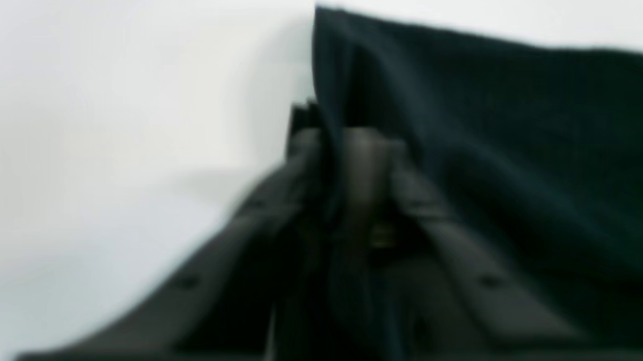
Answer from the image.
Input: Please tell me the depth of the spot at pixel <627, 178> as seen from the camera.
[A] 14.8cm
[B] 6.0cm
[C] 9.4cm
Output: A
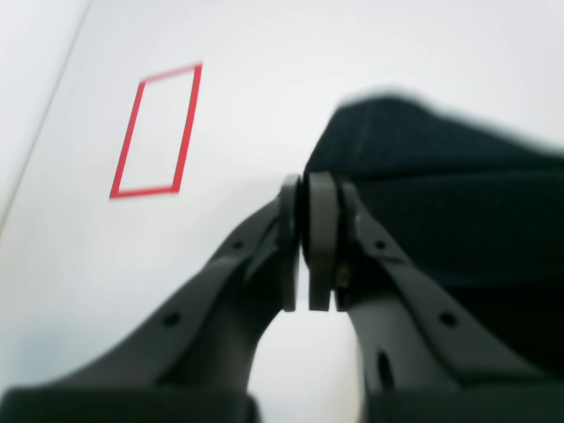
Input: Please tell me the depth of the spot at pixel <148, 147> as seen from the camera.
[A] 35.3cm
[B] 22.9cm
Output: A
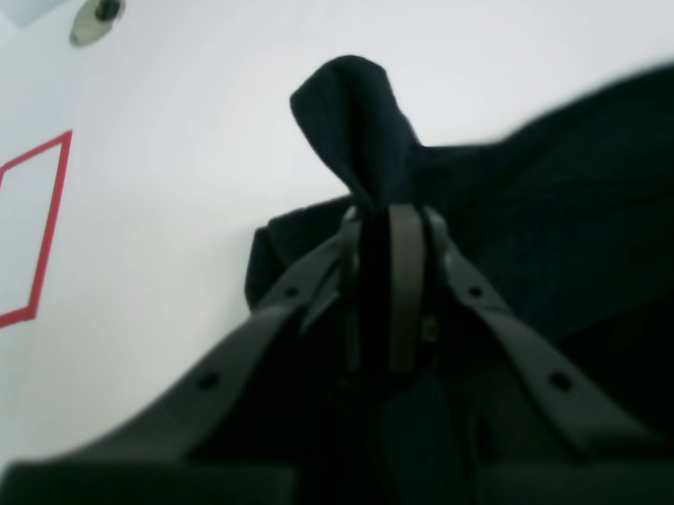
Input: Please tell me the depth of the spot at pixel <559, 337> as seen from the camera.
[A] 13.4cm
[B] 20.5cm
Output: A
